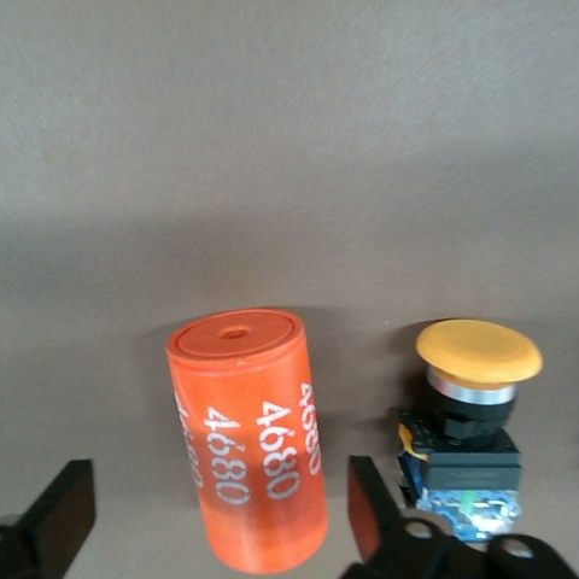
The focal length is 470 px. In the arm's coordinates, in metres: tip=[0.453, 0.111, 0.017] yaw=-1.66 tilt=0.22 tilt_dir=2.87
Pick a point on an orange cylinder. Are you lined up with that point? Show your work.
Orange cylinder: pixel (249, 445)
Where the gripper would land: (222, 471)
Offset right in the image ~ 0.010 m
Offset up in the image ~ 0.021 m
Image right, in the arm's axes = (cos(yaw), sin(yaw)) = (cos(-1.66), sin(-1.66)) = (-0.089, -0.996)
Image up, in the arm's axes = (-sin(yaw), cos(yaw)) = (0.996, -0.089)
Move = offset right * image right + offset up * image up = 0.010 * (-0.089, -0.996) + 0.021 * (0.996, -0.089) = (0.020, -0.012) m
Goal = tip + move = (0.453, 0.111) + (0.020, -0.012) = (0.473, 0.099) m
Length of the move = sqrt(0.020**2 + (-0.012)**2) = 0.023 m
Lined up (within 0.02 m)? 0.023 >= 0.02, so no
